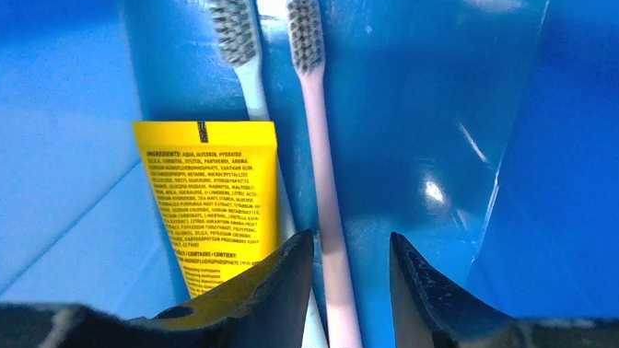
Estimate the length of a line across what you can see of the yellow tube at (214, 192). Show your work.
Physical span ~ 4.3 cm
Opposite edges: (160, 211), (276, 171)
Span in the image = sqrt((276 - 160)**2 + (211 - 171)**2) = 123 px
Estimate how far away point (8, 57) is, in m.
0.081
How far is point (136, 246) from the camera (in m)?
0.133
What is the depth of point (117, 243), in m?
0.122
